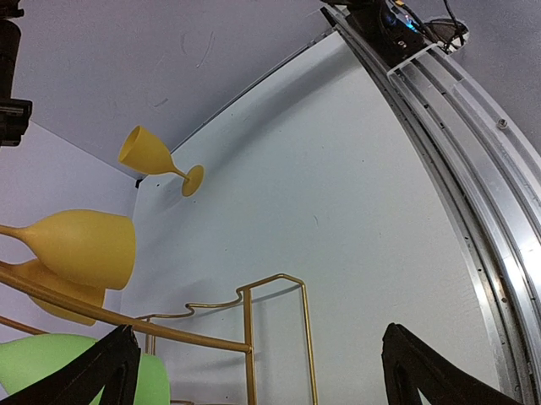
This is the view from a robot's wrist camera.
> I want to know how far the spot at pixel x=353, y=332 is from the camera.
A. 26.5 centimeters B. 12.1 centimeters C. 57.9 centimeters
A
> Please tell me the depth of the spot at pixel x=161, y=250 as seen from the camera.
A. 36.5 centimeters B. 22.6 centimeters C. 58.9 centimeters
C
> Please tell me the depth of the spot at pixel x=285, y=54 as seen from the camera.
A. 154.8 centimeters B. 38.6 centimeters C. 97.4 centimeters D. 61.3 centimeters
D
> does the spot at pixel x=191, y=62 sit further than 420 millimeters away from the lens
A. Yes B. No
A
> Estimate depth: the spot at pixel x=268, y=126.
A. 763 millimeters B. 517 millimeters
B
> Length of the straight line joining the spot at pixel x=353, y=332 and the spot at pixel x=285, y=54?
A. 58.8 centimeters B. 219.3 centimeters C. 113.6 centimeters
A
